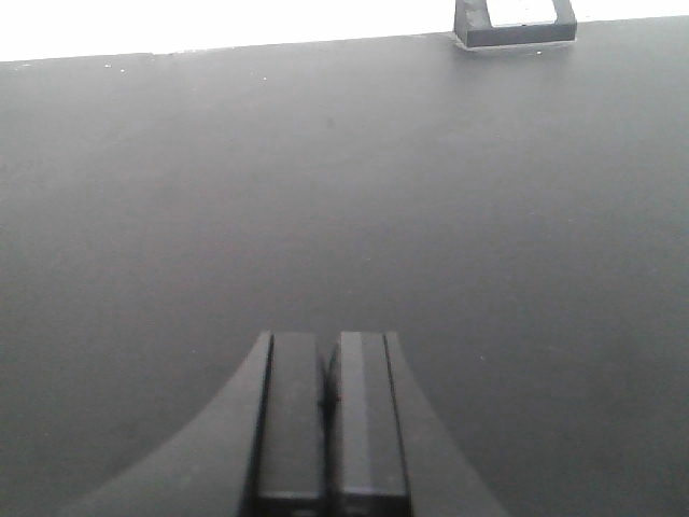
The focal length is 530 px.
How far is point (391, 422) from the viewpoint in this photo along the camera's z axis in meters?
0.086

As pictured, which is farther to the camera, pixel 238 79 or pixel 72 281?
pixel 238 79

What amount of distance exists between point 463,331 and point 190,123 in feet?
1.344

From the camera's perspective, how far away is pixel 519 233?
0.374m

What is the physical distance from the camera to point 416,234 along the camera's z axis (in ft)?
1.251

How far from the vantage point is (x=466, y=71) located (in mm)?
674

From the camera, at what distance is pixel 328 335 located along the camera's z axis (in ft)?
0.982

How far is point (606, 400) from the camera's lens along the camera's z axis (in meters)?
0.263

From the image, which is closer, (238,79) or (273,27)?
(238,79)

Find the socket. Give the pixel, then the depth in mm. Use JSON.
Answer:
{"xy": [515, 21], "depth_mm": 740}

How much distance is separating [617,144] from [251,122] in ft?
1.180

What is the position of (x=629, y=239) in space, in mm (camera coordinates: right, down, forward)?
(200, 3, 360)

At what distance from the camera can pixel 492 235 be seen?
0.374 metres

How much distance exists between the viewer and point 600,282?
0.325 m

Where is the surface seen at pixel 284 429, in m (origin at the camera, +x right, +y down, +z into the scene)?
(-0.008, 0.032, 0.087)

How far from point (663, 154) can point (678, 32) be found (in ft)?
1.597

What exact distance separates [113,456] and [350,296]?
0.501 ft

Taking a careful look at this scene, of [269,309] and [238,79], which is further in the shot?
[238,79]
